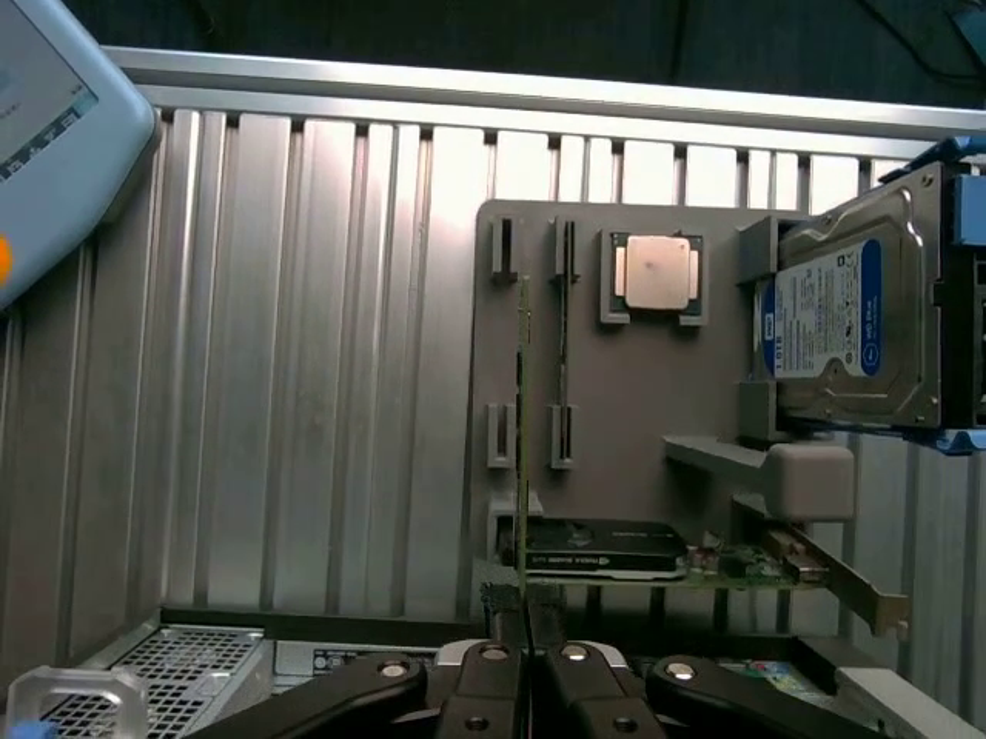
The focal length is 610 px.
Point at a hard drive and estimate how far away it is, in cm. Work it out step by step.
Pixel: (868, 316)
Endpoints: (868, 429), (871, 192)
Apparent span = sqrt((871 - 868)**2 + (429 - 192)**2) = 237 px
Actual span ~ 10.3 cm
Depth = focal length * actual span / apparent span = 610 * 10.3 / 237 = 26.5 cm
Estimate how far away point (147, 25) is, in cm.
120.7
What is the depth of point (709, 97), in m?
0.38
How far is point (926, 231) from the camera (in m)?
0.23
